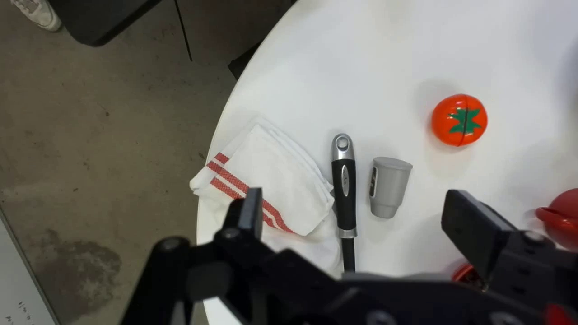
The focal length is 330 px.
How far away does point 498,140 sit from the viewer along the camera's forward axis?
417 mm

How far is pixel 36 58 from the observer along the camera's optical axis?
51.58 inches

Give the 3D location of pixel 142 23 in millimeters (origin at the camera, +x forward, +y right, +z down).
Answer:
(1251, -548, -523)

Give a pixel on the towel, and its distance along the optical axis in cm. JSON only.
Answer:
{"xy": [276, 180], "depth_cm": 42.5}

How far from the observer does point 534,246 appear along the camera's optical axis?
10.8 cm

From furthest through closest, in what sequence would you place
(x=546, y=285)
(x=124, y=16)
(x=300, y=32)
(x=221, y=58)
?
1. (x=221, y=58)
2. (x=300, y=32)
3. (x=124, y=16)
4. (x=546, y=285)

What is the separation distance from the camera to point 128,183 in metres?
1.350

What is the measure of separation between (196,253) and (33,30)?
5.326ft

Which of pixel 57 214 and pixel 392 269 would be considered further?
pixel 57 214

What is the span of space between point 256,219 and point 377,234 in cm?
35.5

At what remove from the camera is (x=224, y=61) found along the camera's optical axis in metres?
1.237

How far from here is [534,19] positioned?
0.394m

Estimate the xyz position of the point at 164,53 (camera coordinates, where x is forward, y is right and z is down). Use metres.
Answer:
(1.258, -0.471, -0.412)

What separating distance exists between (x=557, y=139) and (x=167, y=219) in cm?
128.9

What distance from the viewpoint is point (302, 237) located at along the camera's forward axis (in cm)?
41.7

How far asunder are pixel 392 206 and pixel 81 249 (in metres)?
1.460

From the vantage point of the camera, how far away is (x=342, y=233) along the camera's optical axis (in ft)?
1.406

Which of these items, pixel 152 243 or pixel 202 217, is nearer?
pixel 202 217
